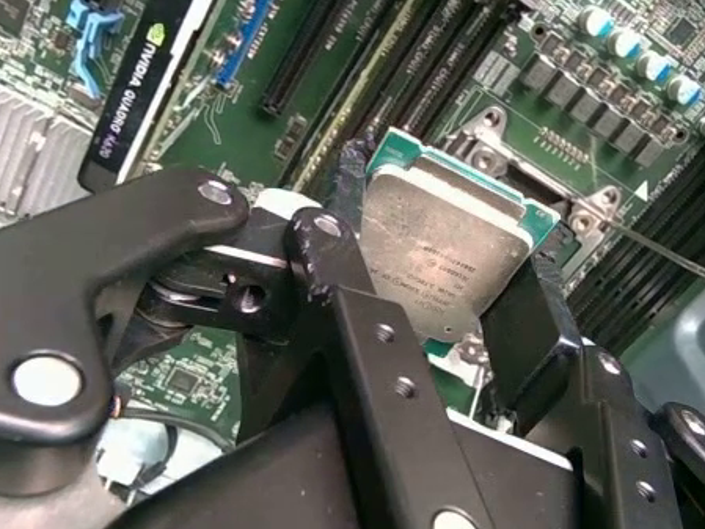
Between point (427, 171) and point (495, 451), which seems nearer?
point (495, 451)

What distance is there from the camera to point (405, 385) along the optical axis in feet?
0.262

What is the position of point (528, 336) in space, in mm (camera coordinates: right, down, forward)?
(39, 16, 134)

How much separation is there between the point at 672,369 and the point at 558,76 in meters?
0.130

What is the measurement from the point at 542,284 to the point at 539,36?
10.4 cm

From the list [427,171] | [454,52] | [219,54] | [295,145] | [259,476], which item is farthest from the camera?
[295,145]

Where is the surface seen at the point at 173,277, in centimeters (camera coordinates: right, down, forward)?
(-2.9, 0.2, 10.2)

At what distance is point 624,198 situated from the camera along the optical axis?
0.230 m

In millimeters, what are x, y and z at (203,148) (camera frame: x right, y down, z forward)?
(-53, -42, 227)

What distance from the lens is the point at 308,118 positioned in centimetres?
22.0

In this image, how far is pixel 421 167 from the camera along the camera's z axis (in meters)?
0.146

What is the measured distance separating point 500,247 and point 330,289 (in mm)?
67

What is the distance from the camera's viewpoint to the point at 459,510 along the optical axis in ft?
0.212

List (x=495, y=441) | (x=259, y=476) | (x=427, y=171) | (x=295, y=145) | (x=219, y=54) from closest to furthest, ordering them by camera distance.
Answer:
(x=259, y=476) < (x=495, y=441) < (x=427, y=171) < (x=219, y=54) < (x=295, y=145)

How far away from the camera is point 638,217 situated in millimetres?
233

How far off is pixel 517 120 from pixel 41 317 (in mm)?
183

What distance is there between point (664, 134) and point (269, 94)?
14.0 cm

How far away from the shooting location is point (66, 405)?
2.39 inches

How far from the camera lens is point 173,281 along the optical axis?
10.3 centimetres

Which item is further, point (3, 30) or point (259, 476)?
point (3, 30)

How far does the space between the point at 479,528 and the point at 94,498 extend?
4.0 centimetres

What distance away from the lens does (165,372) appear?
27.9 cm
